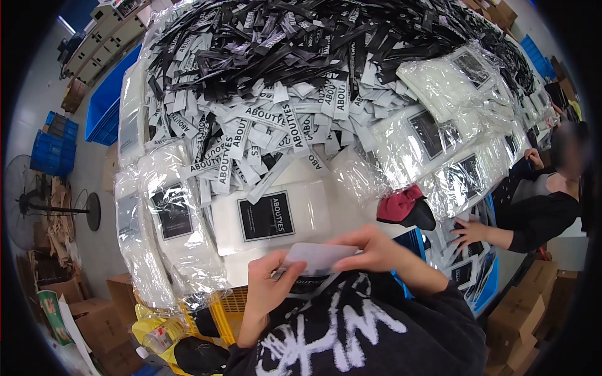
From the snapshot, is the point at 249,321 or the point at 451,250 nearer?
the point at 249,321

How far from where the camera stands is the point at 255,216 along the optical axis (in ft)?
1.219

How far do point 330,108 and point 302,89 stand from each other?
5.8 cm

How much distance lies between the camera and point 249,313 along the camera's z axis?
0.823 ft

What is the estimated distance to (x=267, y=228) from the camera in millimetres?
370

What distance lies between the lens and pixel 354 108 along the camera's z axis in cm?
30.8

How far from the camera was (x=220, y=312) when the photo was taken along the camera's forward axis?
1.376ft

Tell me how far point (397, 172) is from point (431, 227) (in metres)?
0.146

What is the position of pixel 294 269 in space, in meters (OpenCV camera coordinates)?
(-0.009, 0.107, 0.239)

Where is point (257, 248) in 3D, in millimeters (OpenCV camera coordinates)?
(-85, 118, 360)

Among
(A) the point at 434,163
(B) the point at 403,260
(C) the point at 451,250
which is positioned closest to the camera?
(B) the point at 403,260

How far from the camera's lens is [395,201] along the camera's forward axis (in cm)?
32.9

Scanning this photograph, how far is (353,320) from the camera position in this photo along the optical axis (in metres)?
0.221

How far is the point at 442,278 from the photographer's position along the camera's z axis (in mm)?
259

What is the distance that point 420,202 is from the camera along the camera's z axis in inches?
13.64

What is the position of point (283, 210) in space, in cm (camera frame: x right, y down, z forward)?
(-3.3, 4.2, 36.9)

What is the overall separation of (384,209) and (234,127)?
321 mm

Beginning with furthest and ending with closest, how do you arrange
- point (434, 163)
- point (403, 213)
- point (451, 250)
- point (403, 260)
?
point (451, 250) > point (403, 213) > point (434, 163) > point (403, 260)

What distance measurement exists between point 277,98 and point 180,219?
0.288m

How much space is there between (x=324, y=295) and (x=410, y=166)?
27.0 centimetres

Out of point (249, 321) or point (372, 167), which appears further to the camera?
point (372, 167)

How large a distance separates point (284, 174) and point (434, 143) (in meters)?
0.299
